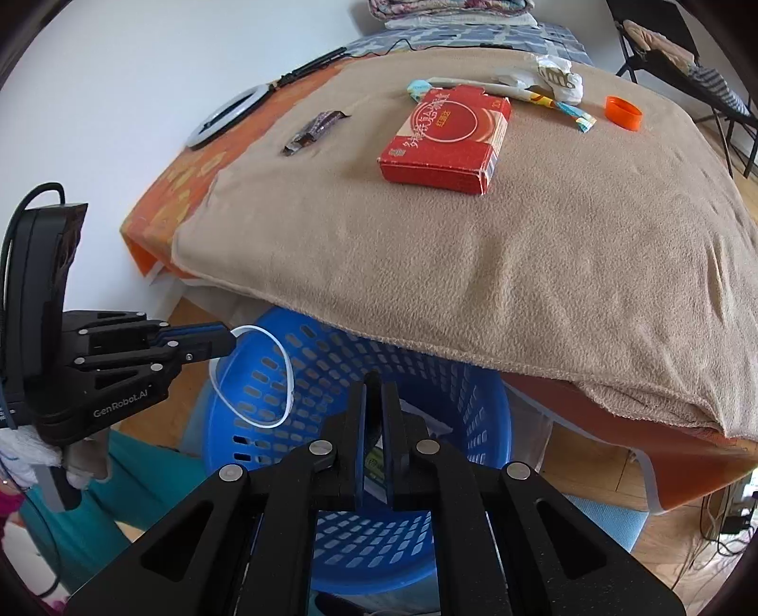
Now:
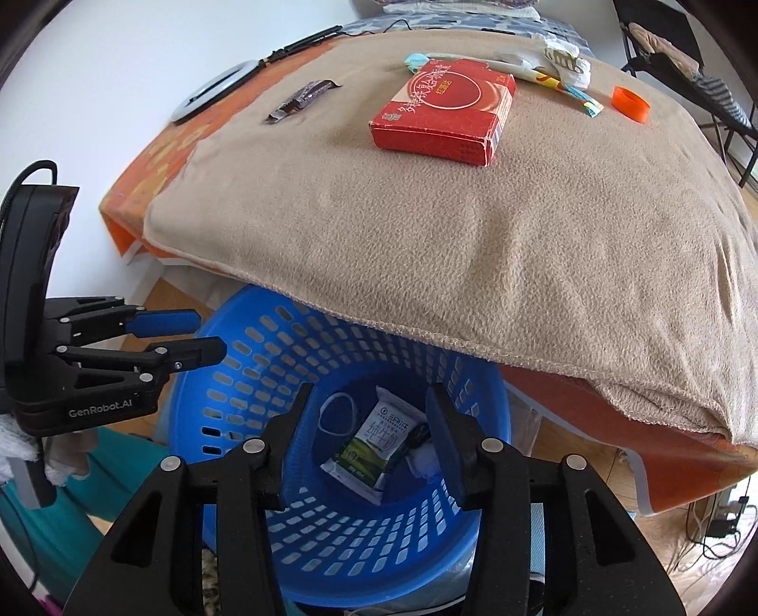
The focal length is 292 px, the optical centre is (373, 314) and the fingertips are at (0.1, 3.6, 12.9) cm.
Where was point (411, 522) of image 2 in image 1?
[428, 522]
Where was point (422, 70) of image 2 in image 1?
[424, 100]
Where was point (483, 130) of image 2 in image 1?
[479, 161]
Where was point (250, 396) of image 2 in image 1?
[277, 407]
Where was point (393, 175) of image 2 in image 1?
[401, 207]
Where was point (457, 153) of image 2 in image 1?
[456, 185]
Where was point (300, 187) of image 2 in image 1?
[319, 220]
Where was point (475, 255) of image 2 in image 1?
[472, 278]
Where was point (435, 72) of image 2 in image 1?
[435, 102]
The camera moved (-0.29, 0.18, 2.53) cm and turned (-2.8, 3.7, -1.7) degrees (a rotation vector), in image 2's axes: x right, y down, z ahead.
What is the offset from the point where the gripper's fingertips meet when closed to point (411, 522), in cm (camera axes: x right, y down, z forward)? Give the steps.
Match in image 1: (428, 522)
Lens distortion: too large to triangulate
Depth ≈ 22.0 cm
Right of the camera ≈ 3.6 cm
Down from the camera ≈ 19.4 cm
Offset = (right, down, depth) - fingertips = (3.6, 19.4, 22.0) - (0.1, 3.6, 12.9) = (3.5, 15.8, 9.1) cm
Between the fingers? no
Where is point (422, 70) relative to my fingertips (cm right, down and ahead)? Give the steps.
Match in image 1: (424, 100)
Lens distortion: too large to triangulate
Depth ≈ 17.7 cm
Right of the camera ≈ 4.1 cm
Down from the camera ≈ -20.4 cm
Offset = (right, down, depth) - fingertips = (4.1, -20.4, 17.7) - (0.1, 3.6, 12.9) = (4.0, -24.0, 4.8) cm
Between the fingers? no
